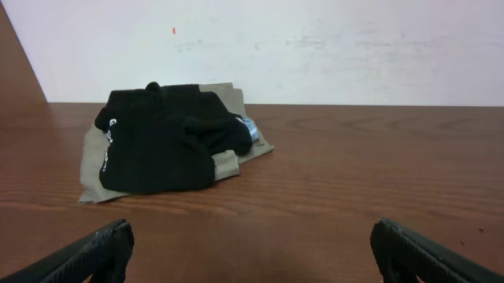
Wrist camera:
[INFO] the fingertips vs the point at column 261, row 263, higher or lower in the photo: Higher
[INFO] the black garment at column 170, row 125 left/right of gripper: Left
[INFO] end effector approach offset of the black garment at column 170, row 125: 10.2 in
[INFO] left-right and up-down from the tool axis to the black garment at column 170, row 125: Left 4.6 in and down 2.5 in
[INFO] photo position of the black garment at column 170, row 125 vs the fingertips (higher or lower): Higher
